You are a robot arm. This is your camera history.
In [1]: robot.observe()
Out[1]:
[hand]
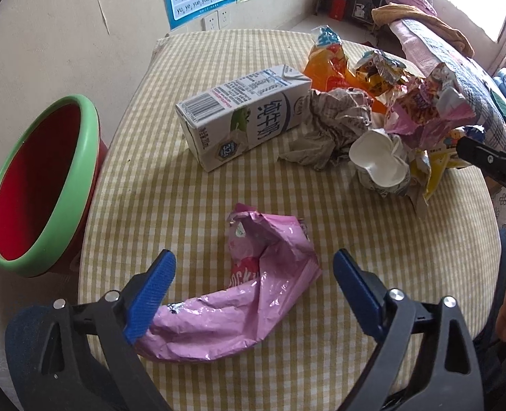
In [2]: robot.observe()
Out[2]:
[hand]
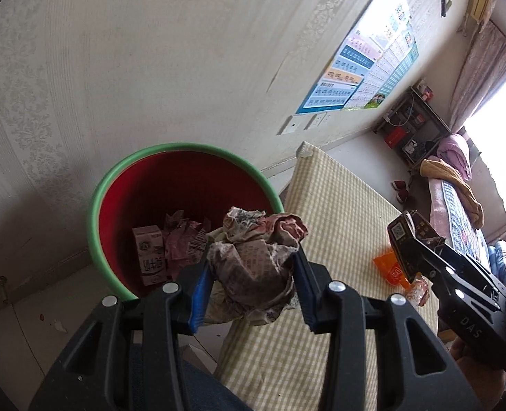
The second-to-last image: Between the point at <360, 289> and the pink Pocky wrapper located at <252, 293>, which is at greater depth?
the pink Pocky wrapper located at <252, 293>
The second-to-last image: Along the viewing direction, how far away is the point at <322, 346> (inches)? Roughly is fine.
5 inches
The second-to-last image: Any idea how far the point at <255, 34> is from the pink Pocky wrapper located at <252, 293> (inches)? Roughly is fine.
15 inches
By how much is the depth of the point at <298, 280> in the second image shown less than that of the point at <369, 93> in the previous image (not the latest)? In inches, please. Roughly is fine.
4 inches
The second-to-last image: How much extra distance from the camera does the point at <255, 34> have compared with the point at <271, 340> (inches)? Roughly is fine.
6 inches
